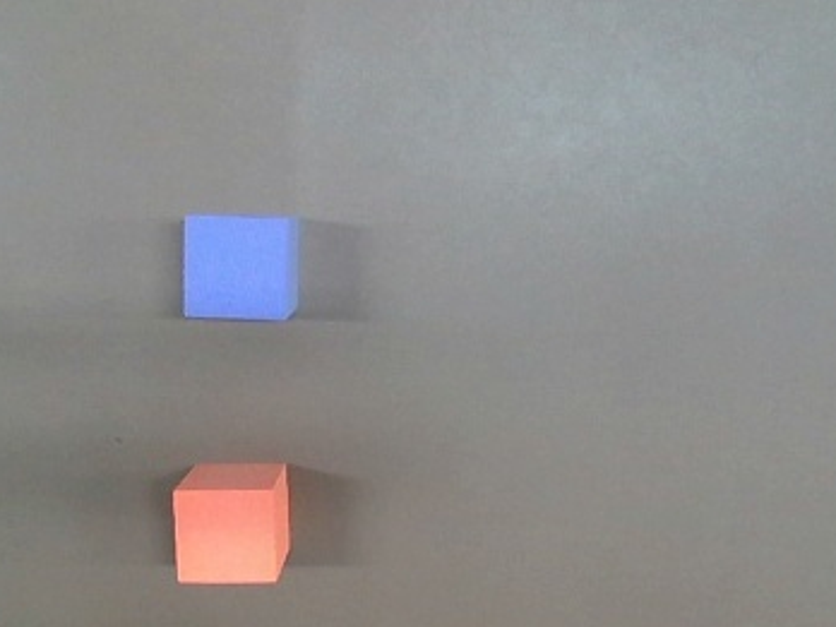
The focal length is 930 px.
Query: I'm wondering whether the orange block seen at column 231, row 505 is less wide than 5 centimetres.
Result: No.
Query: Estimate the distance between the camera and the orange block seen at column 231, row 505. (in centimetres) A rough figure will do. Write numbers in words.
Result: Fifty-seven centimetres.
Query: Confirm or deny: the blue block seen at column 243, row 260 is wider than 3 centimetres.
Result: Yes.
